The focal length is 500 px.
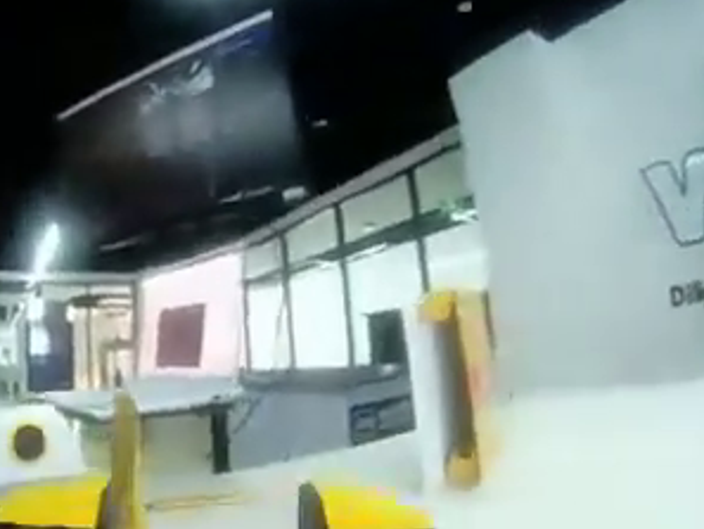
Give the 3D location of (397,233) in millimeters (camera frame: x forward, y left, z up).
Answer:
(4265, -389, 256)

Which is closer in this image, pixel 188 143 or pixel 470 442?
pixel 470 442

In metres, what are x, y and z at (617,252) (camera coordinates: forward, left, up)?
(2.561, -1.533, 0.049)

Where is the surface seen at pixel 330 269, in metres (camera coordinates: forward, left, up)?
(4.757, 0.201, -0.047)

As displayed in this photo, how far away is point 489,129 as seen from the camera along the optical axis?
310.9 cm

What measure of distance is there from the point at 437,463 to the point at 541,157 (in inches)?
105.73

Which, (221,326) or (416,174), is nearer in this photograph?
(221,326)

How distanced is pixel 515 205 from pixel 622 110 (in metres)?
0.909

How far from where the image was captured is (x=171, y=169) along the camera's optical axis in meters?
0.860

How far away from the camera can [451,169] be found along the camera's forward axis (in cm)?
389.0

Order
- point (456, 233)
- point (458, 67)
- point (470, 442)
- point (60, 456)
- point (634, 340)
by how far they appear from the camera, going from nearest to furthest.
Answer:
1. point (60, 456)
2. point (470, 442)
3. point (634, 340)
4. point (458, 67)
5. point (456, 233)

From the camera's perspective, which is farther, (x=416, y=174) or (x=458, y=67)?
(x=416, y=174)

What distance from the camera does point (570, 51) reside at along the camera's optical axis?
2.733 meters

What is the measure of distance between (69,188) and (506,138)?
270.6 centimetres

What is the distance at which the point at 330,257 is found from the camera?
15.592 feet

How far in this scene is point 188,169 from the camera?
0.847 metres

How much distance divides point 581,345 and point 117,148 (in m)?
2.640

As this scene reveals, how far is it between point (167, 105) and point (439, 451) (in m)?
0.762

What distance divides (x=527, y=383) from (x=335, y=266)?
2.331 metres

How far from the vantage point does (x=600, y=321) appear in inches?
102.60

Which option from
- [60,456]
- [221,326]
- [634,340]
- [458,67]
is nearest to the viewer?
[60,456]

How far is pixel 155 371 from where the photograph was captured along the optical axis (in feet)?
3.000

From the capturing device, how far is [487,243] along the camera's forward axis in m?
3.121
